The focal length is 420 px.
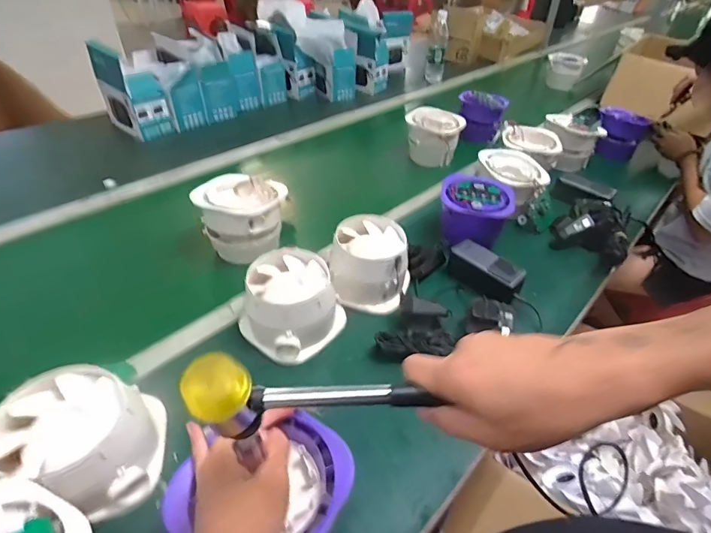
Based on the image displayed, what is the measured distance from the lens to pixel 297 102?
130.4 cm

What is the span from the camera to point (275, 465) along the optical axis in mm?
336

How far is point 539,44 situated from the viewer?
1634mm

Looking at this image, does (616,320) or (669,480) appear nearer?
(669,480)

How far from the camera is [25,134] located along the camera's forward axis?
1237 millimetres

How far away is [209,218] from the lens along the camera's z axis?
737 mm

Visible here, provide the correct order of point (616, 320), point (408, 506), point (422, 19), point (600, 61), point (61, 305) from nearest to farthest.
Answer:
point (408, 506) → point (61, 305) → point (616, 320) → point (422, 19) → point (600, 61)

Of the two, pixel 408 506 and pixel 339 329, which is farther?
pixel 339 329

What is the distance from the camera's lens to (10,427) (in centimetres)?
44.8

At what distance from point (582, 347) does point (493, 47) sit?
1804 millimetres

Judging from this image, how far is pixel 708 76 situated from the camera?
0.903 m

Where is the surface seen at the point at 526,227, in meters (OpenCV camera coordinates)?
(0.362, -0.082, 0.846)

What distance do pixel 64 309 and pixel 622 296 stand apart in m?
1.325

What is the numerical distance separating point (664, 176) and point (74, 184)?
173.7cm

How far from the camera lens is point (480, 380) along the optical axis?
0.238 metres

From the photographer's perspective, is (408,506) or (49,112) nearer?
(408,506)

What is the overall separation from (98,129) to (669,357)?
4.867 ft

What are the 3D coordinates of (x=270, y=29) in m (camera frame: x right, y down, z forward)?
(-0.232, -0.664, 1.209)

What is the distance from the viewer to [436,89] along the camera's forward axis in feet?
4.660

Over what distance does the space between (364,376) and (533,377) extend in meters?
0.384

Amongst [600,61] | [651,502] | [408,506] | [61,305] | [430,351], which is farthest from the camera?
[600,61]

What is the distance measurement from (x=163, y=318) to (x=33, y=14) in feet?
5.360

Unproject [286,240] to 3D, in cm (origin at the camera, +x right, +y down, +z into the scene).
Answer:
(-13.6, -5.3, 87.1)
